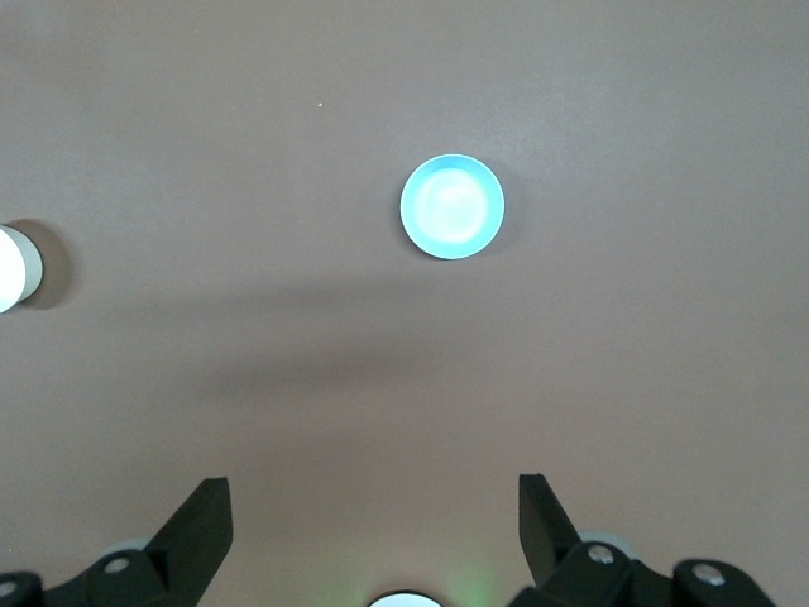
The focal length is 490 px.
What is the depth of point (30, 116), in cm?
60.4
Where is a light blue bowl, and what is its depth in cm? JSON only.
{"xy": [453, 205], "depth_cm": 60.4}
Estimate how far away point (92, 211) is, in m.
0.626
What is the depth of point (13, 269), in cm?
58.0
